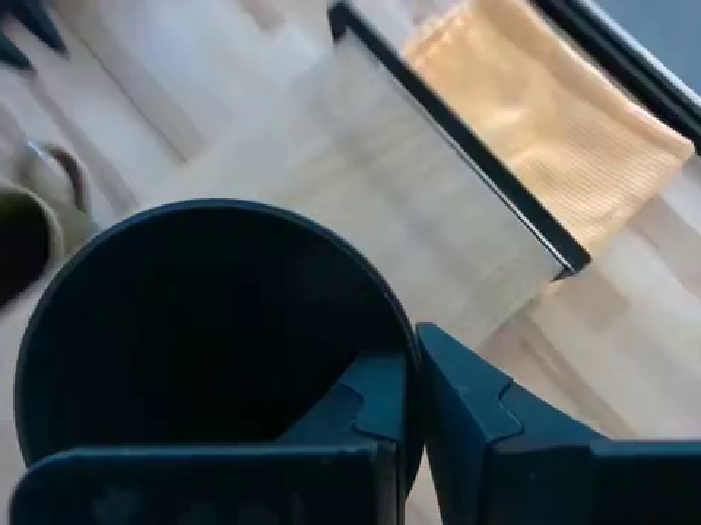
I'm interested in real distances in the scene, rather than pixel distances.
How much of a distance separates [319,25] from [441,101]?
10.70 inches

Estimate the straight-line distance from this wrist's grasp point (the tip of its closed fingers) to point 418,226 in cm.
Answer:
17.5

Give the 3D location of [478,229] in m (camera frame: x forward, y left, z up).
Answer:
(0.273, -0.075, 0.019)

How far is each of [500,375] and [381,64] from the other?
0.23 metres

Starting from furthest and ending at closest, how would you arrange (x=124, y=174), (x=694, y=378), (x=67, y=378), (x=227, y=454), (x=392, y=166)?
(x=124, y=174)
(x=694, y=378)
(x=392, y=166)
(x=67, y=378)
(x=227, y=454)

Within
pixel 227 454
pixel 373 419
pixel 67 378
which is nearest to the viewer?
pixel 227 454

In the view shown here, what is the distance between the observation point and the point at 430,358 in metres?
0.09

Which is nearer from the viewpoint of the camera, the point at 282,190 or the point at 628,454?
the point at 628,454

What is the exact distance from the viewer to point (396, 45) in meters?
0.45

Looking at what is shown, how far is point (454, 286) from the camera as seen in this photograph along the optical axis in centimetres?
27.0

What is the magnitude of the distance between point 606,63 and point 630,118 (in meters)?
0.06

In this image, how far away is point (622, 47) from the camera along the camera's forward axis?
1.337ft

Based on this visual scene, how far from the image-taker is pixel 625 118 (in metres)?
0.39

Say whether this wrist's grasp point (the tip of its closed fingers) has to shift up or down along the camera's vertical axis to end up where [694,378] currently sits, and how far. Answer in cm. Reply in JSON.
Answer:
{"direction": "down", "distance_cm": 7.9}

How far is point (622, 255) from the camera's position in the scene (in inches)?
15.73

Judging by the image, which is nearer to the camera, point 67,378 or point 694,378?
point 67,378

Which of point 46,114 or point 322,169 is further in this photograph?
point 46,114

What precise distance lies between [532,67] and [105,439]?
1.405ft

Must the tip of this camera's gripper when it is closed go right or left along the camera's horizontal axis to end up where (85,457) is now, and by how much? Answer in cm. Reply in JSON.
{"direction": "left", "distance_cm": 3.6}

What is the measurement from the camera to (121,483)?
3.5 centimetres

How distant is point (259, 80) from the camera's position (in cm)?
46.5

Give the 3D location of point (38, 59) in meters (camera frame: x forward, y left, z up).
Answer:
(0.488, 0.311, 0.203)

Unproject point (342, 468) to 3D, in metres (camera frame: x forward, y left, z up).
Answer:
(0.034, 0.001, -0.015)

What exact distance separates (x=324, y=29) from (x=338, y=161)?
24.6 cm

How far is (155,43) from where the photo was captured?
1.575 feet

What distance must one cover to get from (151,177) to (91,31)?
0.17 metres

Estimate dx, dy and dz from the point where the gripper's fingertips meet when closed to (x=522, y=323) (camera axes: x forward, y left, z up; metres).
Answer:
(0.293, -0.132, -0.034)
